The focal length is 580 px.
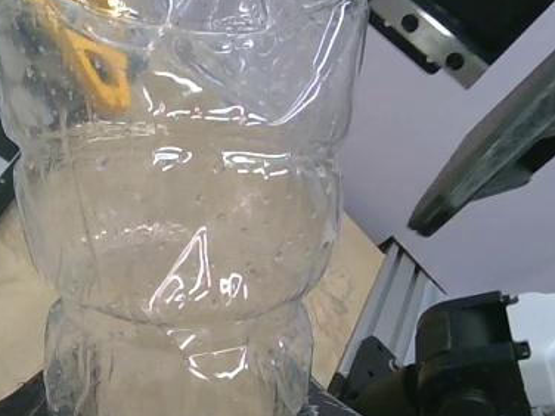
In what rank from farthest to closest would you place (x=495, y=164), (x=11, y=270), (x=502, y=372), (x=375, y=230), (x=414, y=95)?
1. (x=375, y=230)
2. (x=414, y=95)
3. (x=502, y=372)
4. (x=11, y=270)
5. (x=495, y=164)

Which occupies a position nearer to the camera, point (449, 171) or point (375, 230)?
point (449, 171)

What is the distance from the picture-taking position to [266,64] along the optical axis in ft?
0.280

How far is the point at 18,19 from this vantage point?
8.2cm

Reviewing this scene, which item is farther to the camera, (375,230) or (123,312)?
(375,230)

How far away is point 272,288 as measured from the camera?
0.084 metres

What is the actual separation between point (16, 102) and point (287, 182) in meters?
0.042

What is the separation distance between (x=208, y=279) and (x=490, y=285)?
695 mm

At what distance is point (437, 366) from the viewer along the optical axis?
1.294 feet

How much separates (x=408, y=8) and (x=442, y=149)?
48.6 centimetres

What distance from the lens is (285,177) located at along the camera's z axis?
0.085 metres

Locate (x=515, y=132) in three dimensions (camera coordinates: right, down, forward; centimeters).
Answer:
(5.5, -1.7, 14.2)

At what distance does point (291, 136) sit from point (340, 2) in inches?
0.93

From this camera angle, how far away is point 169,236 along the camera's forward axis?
80mm

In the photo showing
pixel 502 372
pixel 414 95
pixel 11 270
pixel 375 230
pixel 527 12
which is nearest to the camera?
pixel 527 12

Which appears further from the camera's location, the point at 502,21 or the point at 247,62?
the point at 502,21

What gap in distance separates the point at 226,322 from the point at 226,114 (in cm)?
2.9

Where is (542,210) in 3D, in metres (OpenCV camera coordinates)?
(0.287, 0.004, 0.665)

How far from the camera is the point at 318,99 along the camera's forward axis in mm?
89

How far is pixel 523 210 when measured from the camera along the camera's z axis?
0.671 m

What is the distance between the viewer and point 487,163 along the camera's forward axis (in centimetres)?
14.0

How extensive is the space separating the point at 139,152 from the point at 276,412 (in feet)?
0.144

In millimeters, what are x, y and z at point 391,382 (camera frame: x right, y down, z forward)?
(89, 137, 451)
